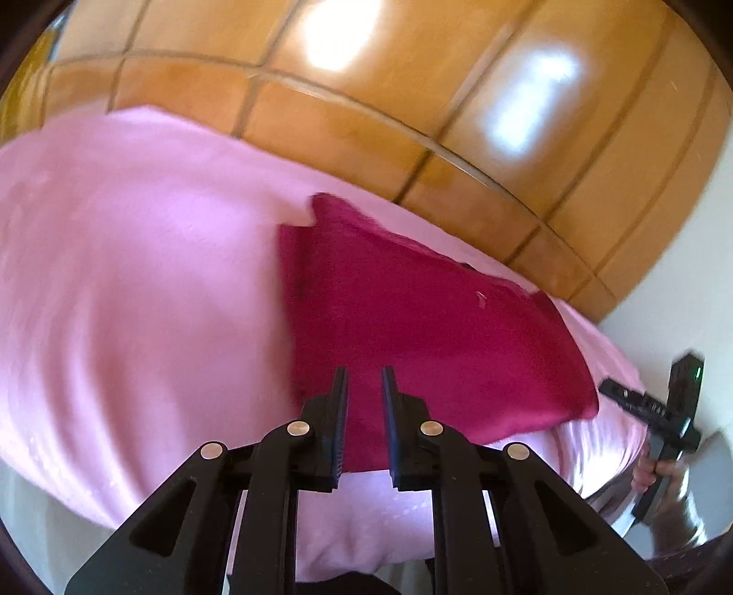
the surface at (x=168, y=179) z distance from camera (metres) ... 0.246
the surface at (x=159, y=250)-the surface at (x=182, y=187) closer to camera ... surface at (x=159, y=250)
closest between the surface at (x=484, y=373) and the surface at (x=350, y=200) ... surface at (x=484, y=373)
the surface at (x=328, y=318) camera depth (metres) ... 0.182
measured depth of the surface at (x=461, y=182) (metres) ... 0.554
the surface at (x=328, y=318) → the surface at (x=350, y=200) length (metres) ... 0.330
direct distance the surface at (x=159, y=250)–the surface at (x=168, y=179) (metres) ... 0.138
